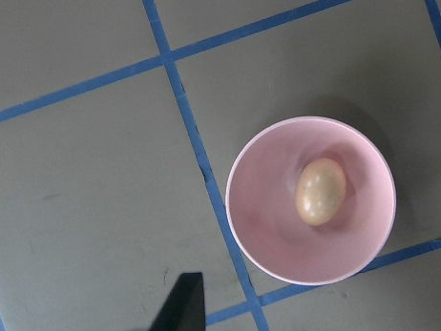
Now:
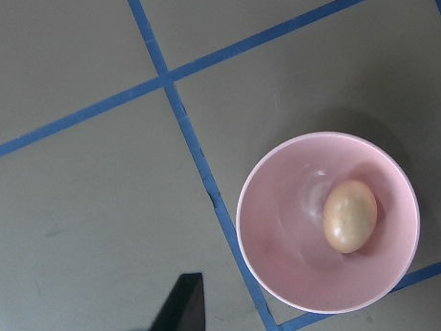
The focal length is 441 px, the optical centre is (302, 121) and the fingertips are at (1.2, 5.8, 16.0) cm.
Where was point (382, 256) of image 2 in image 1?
[355, 233]
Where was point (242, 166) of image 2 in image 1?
[234, 144]
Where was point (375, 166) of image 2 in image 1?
[352, 147]
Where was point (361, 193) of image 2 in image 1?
[332, 170]
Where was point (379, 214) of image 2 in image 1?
[348, 190]
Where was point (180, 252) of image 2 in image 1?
[171, 222]
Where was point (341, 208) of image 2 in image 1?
[313, 184]
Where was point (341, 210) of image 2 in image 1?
[312, 186]
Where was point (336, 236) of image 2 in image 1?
[307, 210]
